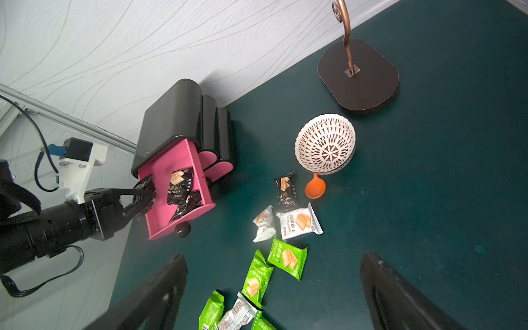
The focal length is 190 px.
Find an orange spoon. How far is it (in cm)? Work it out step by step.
Position in the image: (316, 187)
Endpoints: (309, 197), (321, 179)
Apparent size = √((321 - 309)² + (197 - 179)²) = 22 px
Actual size ≈ 4.2 cm
Depth = focal length · actual size / apparent size = 190 · 4.2 / 22 = 36.3 cm
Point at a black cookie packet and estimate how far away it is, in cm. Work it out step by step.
Position in the image: (180, 183)
Endpoints: (169, 183), (190, 188)
Apparent size = √((190 - 169)² + (188 - 183)²) = 22 px
Actual size ≈ 4.9 cm
Depth = focal length · actual size / apparent size = 190 · 4.9 / 22 = 42.3 cm
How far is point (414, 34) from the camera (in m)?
0.403
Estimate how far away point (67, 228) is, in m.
0.270
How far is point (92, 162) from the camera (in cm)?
32.5
